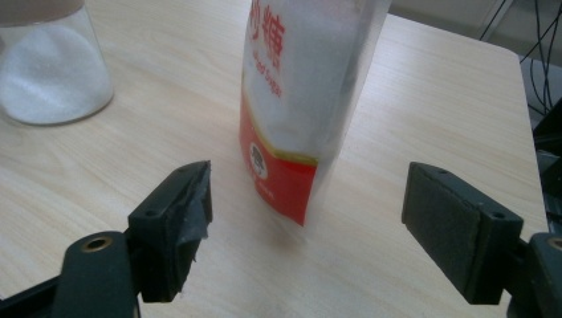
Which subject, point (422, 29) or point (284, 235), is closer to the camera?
point (284, 235)

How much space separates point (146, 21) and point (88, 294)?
40.1 centimetres

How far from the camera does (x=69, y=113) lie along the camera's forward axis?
0.717ft

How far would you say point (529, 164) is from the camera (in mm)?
247

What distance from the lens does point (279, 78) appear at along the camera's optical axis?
12.2 centimetres

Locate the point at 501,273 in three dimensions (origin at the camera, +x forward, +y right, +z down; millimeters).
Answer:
(69, 53, 28)

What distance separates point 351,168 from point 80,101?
0.703 ft

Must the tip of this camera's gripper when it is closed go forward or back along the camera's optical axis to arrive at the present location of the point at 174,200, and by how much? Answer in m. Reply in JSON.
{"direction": "back", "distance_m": 0.040}

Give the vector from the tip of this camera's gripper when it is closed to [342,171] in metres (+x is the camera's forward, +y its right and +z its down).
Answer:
(0.106, 0.038, 0.003)

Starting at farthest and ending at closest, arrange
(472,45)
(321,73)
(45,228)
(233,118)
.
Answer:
(472,45)
(233,118)
(45,228)
(321,73)

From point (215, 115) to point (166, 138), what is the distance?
0.046 m

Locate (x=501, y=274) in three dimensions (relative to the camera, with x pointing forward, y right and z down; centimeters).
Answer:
(6.9, 5.3, 2.8)

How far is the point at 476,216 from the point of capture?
0.069 metres

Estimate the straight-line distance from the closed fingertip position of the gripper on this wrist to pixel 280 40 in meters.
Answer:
0.054

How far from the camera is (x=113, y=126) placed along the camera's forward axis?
0.228 meters

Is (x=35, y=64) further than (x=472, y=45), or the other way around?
(x=472, y=45)

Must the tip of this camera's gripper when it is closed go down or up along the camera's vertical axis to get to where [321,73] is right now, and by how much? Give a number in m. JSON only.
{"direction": "up", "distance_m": 0.038}

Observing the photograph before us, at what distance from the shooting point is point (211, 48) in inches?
13.20

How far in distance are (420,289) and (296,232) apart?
7.7cm

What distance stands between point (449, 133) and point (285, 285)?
212 mm

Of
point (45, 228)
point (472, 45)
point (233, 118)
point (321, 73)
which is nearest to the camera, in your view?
point (321, 73)

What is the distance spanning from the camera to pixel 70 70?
0.203m

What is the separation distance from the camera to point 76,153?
0.673 feet

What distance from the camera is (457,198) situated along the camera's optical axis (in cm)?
7.6

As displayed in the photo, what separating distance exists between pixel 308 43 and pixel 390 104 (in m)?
0.214

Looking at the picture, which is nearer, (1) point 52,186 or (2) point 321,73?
(2) point 321,73

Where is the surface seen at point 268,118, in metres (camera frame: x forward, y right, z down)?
(0.139, -0.006, -0.019)
